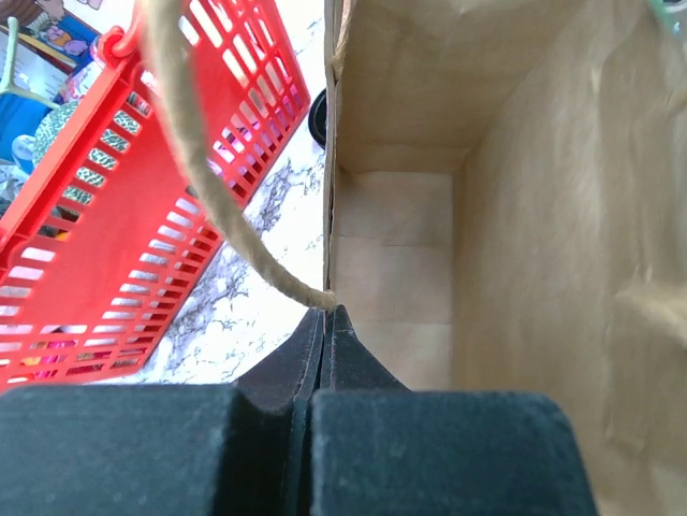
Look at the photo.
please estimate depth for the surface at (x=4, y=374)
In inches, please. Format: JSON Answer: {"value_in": 12.7}
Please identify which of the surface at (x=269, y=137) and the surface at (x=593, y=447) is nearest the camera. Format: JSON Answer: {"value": "surface at (x=593, y=447)"}
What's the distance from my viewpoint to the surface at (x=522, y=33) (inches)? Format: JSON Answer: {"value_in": 7.6}
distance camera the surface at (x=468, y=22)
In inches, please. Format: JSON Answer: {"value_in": 7.6}
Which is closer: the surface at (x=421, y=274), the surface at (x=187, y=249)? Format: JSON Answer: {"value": "surface at (x=421, y=274)"}
